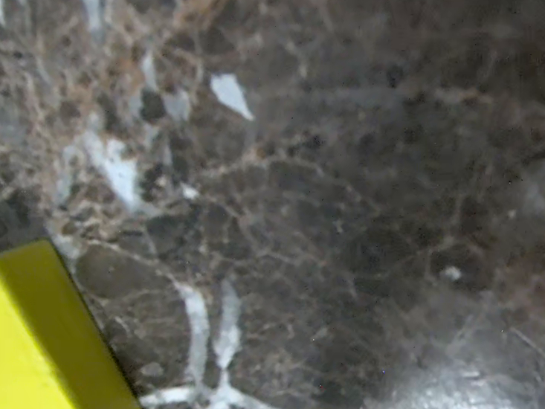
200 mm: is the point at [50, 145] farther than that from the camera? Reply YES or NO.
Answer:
NO
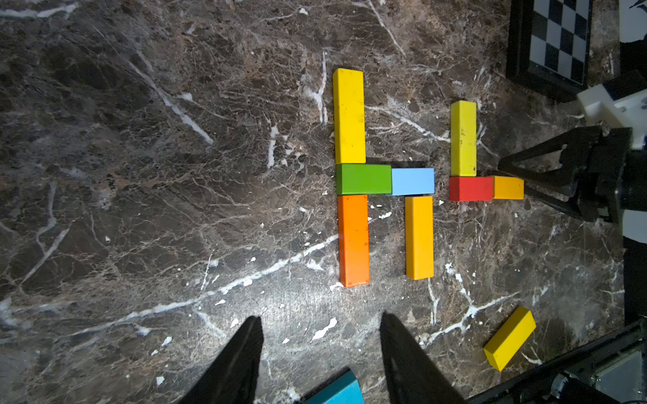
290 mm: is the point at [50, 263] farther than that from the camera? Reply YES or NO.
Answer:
NO
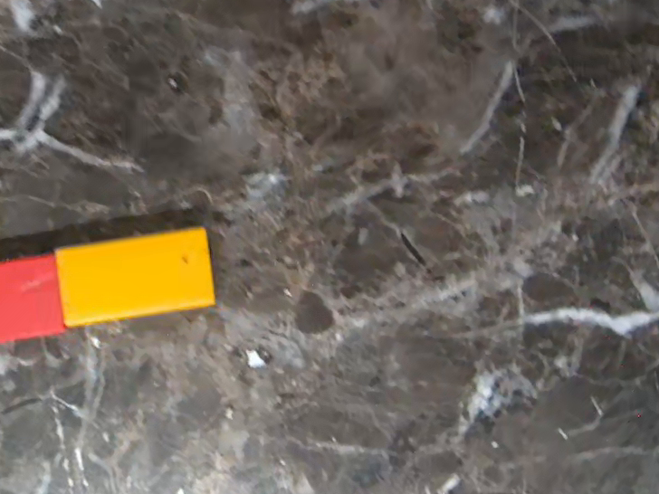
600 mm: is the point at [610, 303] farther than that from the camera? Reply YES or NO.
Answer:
NO
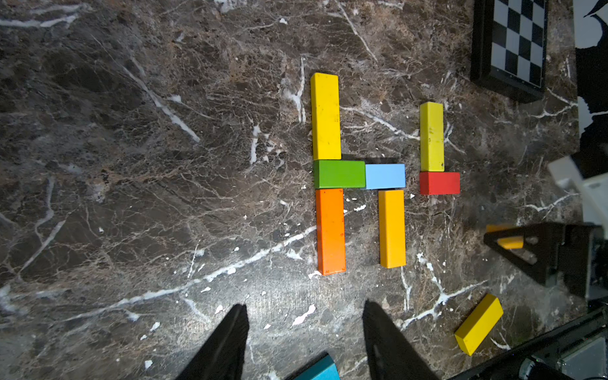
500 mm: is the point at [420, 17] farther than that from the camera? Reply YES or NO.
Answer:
NO
